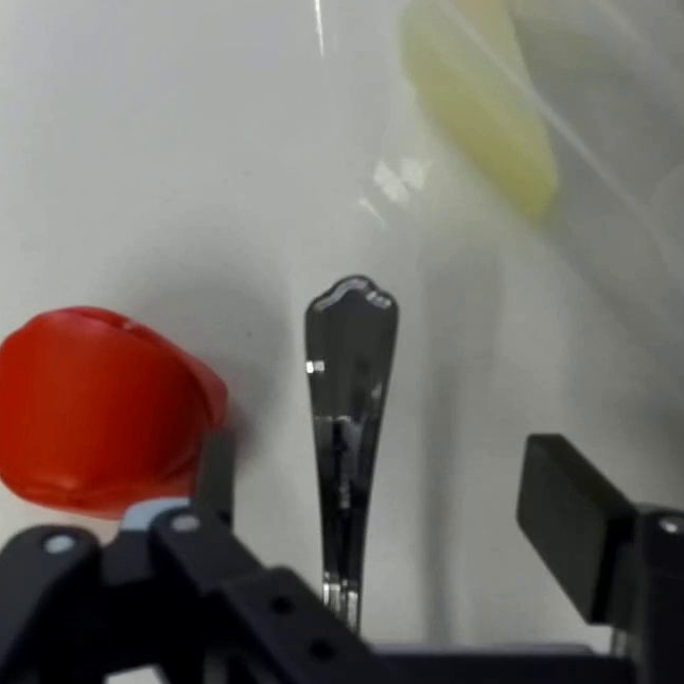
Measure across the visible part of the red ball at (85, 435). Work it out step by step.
Actual size ≈ 4.7 cm
Edge pixels: (53, 508), (137, 323)
Apparent size = √((137 - 53)² + (508 - 323)²) = 203 px
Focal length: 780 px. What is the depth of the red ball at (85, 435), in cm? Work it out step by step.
Distance = focal length · actual size / apparent size = 780 · 4.7 / 203 = 18.1 cm
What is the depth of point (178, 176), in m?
0.231
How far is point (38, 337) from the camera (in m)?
0.182
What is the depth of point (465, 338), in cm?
21.0
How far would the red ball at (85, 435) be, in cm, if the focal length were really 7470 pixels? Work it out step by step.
Distance = focal length · actual size / apparent size = 7470 · 4.7 / 203 = 173.0 cm
